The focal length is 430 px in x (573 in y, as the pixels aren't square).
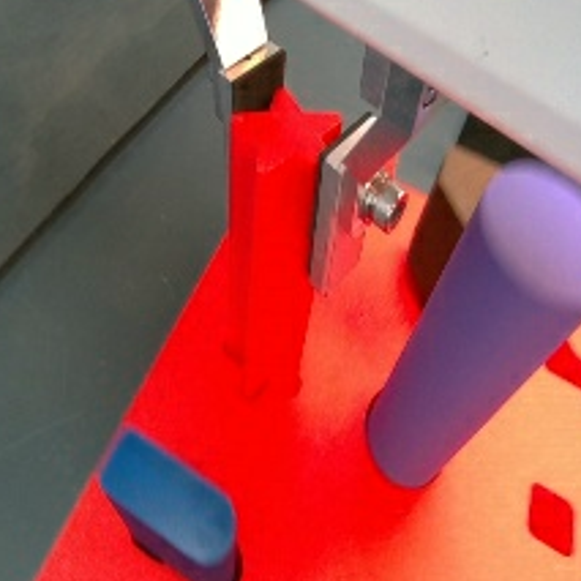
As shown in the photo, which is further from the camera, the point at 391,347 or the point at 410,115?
the point at 391,347

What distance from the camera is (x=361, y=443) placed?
180 millimetres

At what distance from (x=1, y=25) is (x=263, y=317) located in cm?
22.6

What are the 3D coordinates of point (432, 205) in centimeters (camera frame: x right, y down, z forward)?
(6.1, -2.7, 19.1)

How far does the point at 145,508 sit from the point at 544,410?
0.175 metres

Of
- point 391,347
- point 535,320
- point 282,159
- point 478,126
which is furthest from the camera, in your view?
point 478,126

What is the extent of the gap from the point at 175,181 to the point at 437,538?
23.1 cm

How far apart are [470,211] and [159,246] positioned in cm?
18.3

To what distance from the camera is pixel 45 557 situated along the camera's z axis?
18.4 cm

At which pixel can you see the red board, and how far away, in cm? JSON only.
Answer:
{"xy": [276, 546], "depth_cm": 15.3}

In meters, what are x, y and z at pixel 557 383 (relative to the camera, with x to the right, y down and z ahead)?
(0.124, 0.032, 0.204)

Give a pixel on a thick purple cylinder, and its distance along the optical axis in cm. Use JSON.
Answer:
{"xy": [481, 328], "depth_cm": 10.7}

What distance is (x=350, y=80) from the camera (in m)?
0.377

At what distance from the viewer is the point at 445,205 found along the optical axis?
0.588 feet

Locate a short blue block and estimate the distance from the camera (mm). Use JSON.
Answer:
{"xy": [173, 500], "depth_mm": 113}

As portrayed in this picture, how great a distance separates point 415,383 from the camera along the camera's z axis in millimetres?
134

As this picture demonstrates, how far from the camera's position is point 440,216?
19.2 centimetres

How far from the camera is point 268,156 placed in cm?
12.2

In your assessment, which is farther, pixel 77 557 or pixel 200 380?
pixel 200 380

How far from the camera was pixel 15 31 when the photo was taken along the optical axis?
252mm
